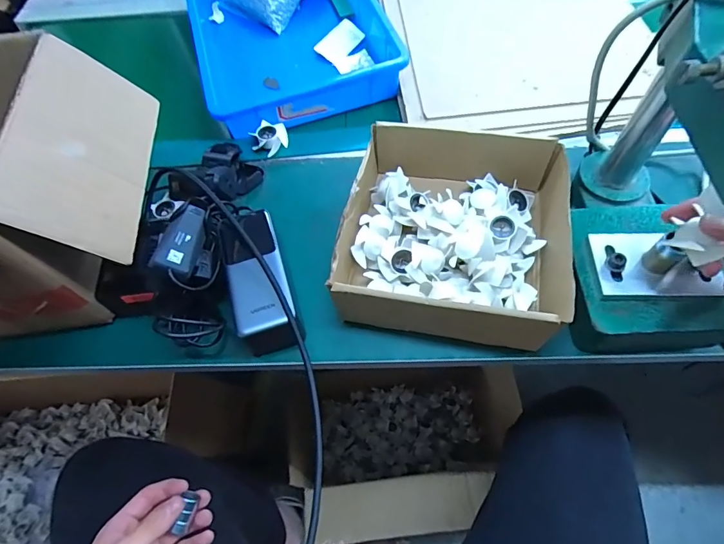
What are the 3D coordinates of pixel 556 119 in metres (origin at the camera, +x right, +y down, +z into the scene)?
(0.221, -0.174, 0.490)

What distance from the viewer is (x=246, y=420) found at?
3.036 ft

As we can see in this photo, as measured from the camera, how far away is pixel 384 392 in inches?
40.24

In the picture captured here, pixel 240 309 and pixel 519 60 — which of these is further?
pixel 519 60

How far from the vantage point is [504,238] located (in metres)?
0.387

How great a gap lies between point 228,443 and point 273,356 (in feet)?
1.957

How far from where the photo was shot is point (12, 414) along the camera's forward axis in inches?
36.42

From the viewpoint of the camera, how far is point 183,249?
1.201 feet

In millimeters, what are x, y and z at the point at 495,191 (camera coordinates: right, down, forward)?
(132, -79, 426)

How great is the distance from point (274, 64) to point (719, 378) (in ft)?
3.504

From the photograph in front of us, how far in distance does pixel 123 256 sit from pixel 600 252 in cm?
40.1

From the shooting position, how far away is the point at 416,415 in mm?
1015

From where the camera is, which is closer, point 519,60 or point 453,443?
point 519,60

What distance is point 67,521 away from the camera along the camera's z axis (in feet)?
1.580

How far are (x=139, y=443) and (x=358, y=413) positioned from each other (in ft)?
1.823

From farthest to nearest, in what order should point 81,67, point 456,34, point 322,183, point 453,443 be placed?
point 453,443
point 456,34
point 322,183
point 81,67

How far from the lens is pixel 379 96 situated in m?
0.538

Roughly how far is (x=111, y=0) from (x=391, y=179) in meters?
0.771

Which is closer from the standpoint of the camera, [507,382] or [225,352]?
[225,352]

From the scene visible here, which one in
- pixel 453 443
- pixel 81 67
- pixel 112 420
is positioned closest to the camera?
pixel 81 67

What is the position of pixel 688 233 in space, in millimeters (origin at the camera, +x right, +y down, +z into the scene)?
(247, -30, 325)

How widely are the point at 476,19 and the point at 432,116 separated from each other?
0.631ft

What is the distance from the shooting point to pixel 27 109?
0.323 meters
